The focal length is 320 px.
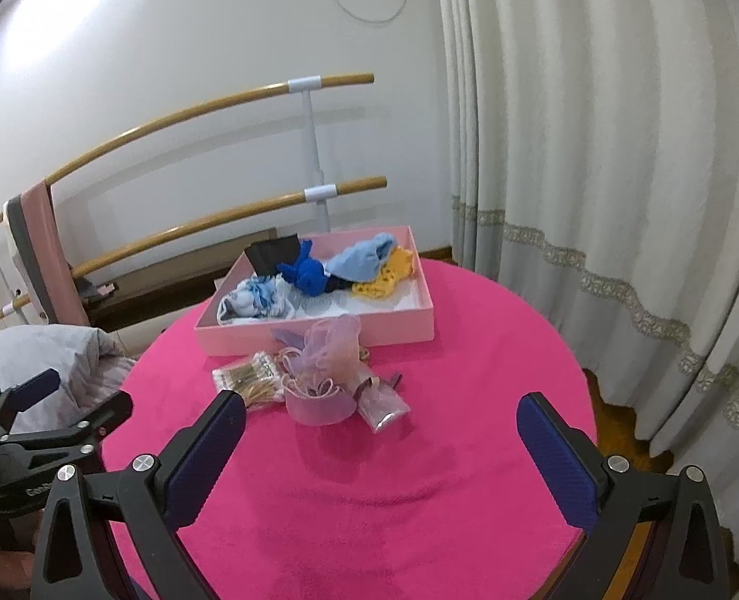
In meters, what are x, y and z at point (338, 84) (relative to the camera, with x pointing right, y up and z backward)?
(-0.131, 0.856, -1.073)

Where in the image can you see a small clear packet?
[383,407]

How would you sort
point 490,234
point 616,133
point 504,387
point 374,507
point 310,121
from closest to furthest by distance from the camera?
point 374,507
point 504,387
point 616,133
point 310,121
point 490,234

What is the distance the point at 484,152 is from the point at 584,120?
502 millimetres

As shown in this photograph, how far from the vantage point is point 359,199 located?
5.416 feet

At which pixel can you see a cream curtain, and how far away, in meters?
[618, 175], 0.674 meters

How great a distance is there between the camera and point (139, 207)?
126.9 cm

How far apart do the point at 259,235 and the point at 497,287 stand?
1308mm

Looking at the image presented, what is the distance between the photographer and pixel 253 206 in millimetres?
1203

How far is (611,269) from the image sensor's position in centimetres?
81.7

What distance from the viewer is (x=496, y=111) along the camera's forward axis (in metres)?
1.095

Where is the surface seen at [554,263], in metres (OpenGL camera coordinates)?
(0.696, 0.141, -1.074)

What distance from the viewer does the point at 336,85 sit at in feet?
3.540

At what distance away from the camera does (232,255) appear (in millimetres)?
1352

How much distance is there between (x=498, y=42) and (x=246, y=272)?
1283mm

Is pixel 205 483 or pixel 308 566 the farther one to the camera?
pixel 308 566

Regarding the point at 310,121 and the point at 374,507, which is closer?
the point at 374,507

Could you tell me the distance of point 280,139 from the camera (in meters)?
1.350

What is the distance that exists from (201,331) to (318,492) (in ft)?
0.771
